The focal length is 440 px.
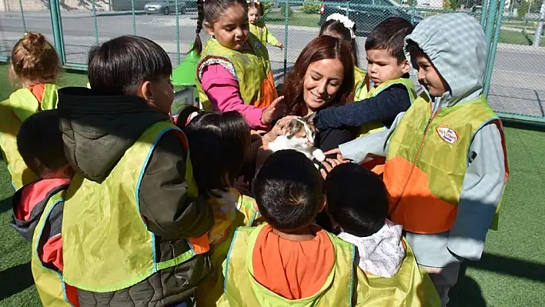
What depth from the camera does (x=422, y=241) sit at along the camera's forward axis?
220cm

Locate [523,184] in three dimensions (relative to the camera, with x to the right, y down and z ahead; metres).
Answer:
(2.87, 0.35, 5.07)

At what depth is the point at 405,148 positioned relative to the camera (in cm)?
220

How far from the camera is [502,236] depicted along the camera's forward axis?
394 cm

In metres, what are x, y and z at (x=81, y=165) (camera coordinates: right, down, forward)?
(-0.67, 0.04, 1.57)

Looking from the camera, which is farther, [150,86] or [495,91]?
[495,91]

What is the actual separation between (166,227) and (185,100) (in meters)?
3.08

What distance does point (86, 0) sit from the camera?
1583 cm

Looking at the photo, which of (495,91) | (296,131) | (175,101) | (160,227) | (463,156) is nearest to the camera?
(160,227)

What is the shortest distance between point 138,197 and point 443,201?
1359 mm

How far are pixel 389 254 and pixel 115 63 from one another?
141cm

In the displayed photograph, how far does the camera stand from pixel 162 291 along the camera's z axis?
5.74ft

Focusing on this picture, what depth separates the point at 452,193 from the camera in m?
2.02

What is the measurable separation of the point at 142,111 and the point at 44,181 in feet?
2.64

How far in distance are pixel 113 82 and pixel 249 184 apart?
1.14 m

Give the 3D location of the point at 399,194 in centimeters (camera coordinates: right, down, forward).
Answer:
(63, 20, 221)

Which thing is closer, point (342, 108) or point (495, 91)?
point (342, 108)

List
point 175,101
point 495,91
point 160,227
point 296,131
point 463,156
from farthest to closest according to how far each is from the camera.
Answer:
1. point 495,91
2. point 175,101
3. point 296,131
4. point 463,156
5. point 160,227

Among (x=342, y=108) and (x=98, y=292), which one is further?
(x=342, y=108)

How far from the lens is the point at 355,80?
2855 millimetres

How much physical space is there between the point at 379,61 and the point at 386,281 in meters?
1.26

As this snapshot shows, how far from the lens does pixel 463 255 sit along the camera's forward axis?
1.98m

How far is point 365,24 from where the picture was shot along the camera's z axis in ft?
31.5
